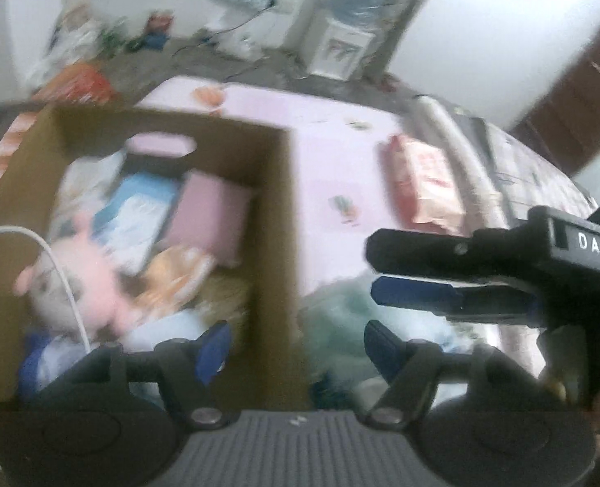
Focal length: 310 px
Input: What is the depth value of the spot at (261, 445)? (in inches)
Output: 2.0
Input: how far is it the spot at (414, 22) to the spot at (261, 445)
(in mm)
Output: 2005
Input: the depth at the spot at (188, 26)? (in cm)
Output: 130.0
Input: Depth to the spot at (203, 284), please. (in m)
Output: 0.290
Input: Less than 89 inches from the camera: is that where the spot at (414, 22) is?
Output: Yes.
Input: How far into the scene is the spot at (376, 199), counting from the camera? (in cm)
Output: 48.1
